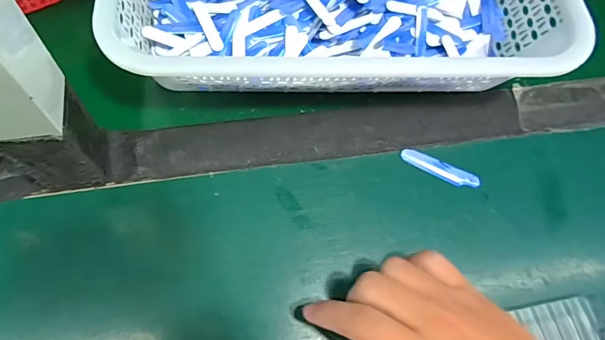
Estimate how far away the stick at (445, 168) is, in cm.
33.8
